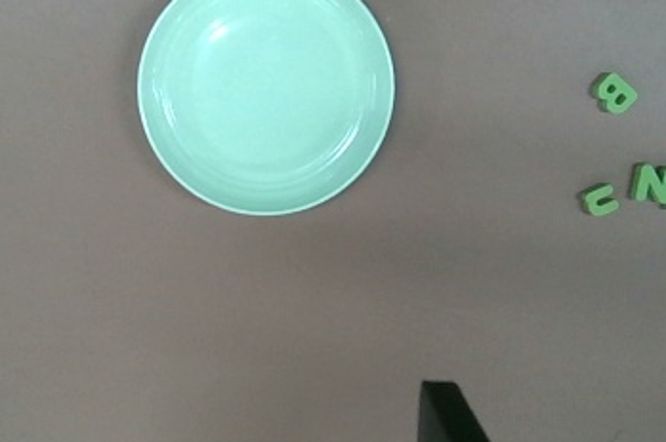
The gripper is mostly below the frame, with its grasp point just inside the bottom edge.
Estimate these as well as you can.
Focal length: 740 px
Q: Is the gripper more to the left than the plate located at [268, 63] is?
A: Yes
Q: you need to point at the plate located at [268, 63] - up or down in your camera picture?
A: The gripper should go up.
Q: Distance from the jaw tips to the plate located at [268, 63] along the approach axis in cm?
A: Roughly 44.0cm ahead of the tips.
